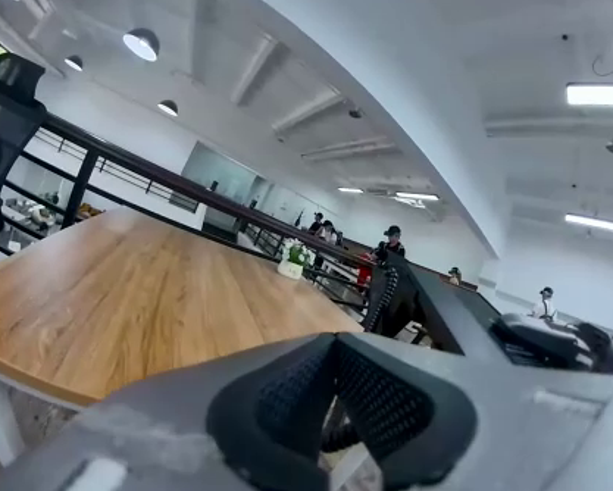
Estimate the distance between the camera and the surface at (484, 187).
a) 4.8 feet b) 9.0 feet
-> b) 9.0 feet
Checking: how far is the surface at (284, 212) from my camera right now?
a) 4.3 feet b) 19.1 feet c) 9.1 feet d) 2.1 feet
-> b) 19.1 feet
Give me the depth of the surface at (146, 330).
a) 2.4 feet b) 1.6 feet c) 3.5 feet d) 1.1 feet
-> d) 1.1 feet
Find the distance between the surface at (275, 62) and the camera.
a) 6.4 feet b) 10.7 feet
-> b) 10.7 feet
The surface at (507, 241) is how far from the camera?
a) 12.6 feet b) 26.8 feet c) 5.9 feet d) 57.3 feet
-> a) 12.6 feet
